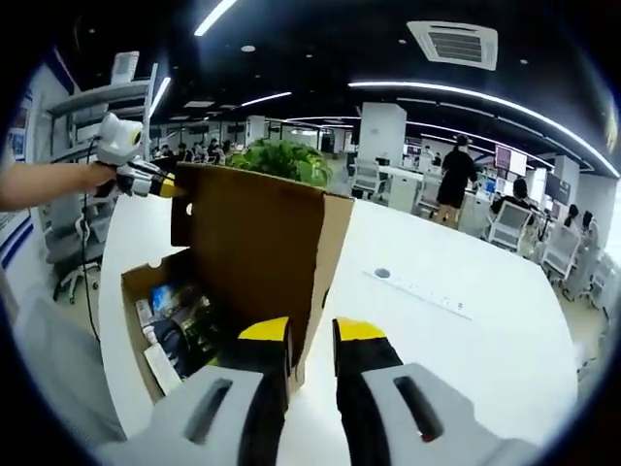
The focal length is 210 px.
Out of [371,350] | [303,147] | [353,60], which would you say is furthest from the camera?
[353,60]

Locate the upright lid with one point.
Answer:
(256,248)

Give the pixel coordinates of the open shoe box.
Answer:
[146,330]

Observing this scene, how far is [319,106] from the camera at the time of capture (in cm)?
520.4

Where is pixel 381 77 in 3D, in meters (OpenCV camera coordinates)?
(1.399, -3.019, 3.046)

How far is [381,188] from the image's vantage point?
3279 millimetres

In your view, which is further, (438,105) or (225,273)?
(438,105)

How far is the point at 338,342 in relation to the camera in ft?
0.278

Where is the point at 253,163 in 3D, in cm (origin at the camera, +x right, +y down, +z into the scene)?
(-18.5, -21.3, 61.9)

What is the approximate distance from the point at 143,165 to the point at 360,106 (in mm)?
6215

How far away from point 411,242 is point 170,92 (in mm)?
6090

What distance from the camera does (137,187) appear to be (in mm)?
222

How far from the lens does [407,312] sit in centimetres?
34.7

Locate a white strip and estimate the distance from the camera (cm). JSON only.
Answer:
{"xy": [417, 291], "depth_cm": 40.2}

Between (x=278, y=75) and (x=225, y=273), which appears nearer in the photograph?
(x=225, y=273)

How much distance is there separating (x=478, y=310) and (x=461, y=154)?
2486 millimetres

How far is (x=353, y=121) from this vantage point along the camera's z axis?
17.263ft

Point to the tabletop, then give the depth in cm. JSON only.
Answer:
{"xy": [456, 340], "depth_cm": 26.4}

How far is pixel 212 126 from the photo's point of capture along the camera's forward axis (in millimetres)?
5428

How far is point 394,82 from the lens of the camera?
3.043 m

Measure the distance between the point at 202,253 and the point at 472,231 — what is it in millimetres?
3066
